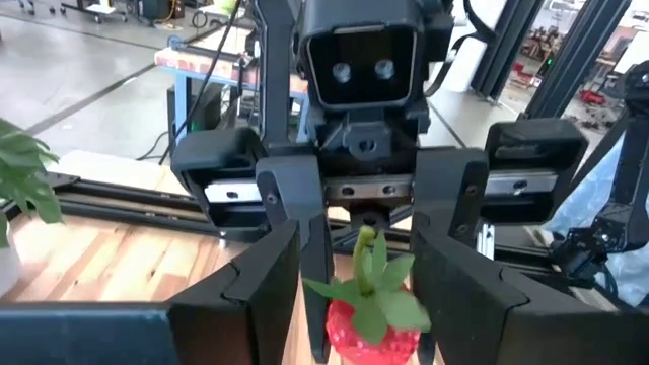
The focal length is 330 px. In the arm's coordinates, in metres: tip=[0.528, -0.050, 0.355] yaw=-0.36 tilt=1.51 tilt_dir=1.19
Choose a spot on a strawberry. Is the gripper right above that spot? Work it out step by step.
Strawberry: at (377, 315)
Spot straight below the gripper: (342, 290)
Error right in the image ≈ 0.011 m
Error up in the image ≈ -0.011 m
Image right, in the arm's axes = (cos(yaw), sin(yaw)) = (cos(-0.36), sin(-0.36)) = (0.936, -0.352)
Image up, in the arm's axes = (-sin(yaw), cos(yaw)) = (0.352, 0.936)
Move = error right * image right + error up * image up = 0.011 * (0.936, -0.352) + (-0.011) * (0.352, 0.936) = (0.006, -0.014) m
Goal = tip + move = (0.528, -0.050) + (0.006, -0.014) = (0.534, -0.064) m
Distance to move = sqrt(0.006^2 + (-0.014)^2) = 0.015 m
Lined up (within 0.02 m)? 0.015 < 0.02, so yes
